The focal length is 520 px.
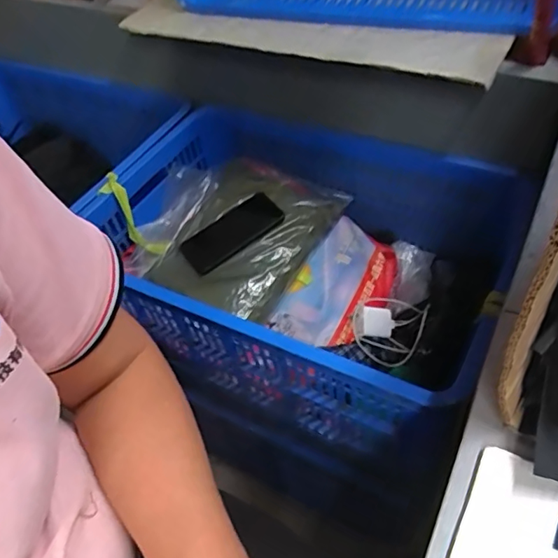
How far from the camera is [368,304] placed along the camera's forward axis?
0.809 meters

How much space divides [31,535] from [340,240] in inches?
27.08

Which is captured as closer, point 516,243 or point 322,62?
point 322,62

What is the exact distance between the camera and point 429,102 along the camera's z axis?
68.0 cm

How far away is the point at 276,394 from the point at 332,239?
0.931ft

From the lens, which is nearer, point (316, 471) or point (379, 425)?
point (379, 425)

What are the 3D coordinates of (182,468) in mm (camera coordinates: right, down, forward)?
(-62, 122, 331)

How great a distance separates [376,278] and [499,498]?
56.0 centimetres

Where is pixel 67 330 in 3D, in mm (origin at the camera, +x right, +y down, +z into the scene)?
(-125, 31, 311)

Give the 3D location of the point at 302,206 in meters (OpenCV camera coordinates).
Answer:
(0.039, -0.120, 0.861)

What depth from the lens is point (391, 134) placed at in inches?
30.45

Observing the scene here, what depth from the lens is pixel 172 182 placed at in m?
0.889

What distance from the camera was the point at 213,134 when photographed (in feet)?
3.119

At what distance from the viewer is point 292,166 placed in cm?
92.7

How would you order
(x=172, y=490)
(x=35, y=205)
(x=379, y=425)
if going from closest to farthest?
1. (x=35, y=205)
2. (x=172, y=490)
3. (x=379, y=425)

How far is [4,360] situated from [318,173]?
723 mm

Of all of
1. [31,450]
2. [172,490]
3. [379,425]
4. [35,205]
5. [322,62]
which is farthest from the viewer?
[322,62]

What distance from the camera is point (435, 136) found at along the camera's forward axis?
2.401ft

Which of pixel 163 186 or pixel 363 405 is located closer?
pixel 363 405

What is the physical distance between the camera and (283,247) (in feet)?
2.713

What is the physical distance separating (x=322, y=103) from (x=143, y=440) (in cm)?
60.8

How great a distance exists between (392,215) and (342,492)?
1.558 feet

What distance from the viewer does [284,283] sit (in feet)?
2.684
